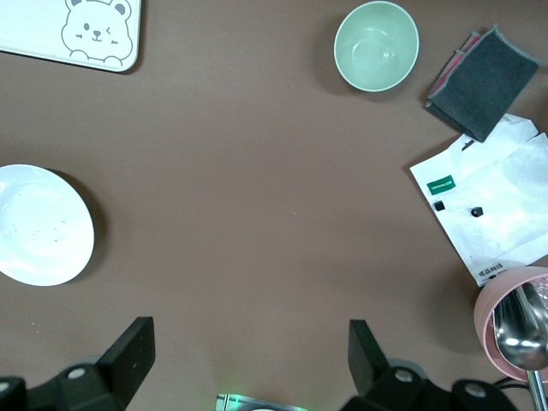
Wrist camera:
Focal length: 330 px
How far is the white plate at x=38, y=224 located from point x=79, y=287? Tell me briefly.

Roughly 13.9cm in a straight line.

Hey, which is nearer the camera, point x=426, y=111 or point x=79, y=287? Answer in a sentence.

Point x=426, y=111 is closer to the camera.

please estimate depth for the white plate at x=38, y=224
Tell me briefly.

59.8cm from the camera.

